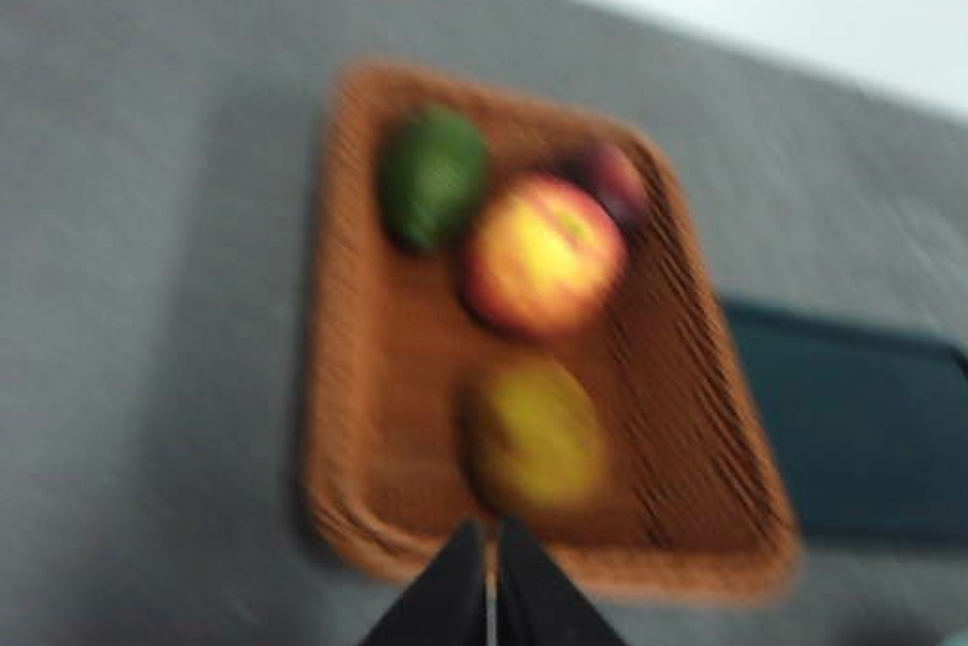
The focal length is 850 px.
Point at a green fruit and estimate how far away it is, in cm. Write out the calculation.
Pixel: (432, 176)
Opposite edges: (433, 106), (433, 251)
Apparent size = 251 - 106 = 145 px
Physical size ≈ 7.3 cm
Depth = focal length × physical size / apparent size = 850 × 7.3 / 145 = 42.8 cm
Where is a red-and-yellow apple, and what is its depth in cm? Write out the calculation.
Pixel: (539, 253)
Opposite edges: (507, 327), (580, 191)
Apparent size = √((580 - 507)² + (327 - 191)²) = 154 px
Physical size ≈ 7.4 cm
Depth = focal length × physical size / apparent size = 850 × 7.4 / 154 = 40.8 cm
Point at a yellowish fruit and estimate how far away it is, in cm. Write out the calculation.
Pixel: (535, 432)
Opposite edges: (507, 366), (554, 509)
Apparent size = √((554 - 507)² + (509 - 366)²) = 151 px
Physical size ≈ 6.2 cm
Depth = focal length × physical size / apparent size = 850 × 6.2 / 151 = 34.9 cm
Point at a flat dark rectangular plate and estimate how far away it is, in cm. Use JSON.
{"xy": [884, 439], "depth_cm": 49.7}
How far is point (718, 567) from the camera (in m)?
0.319
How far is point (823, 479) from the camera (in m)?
0.457
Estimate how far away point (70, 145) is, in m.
0.411
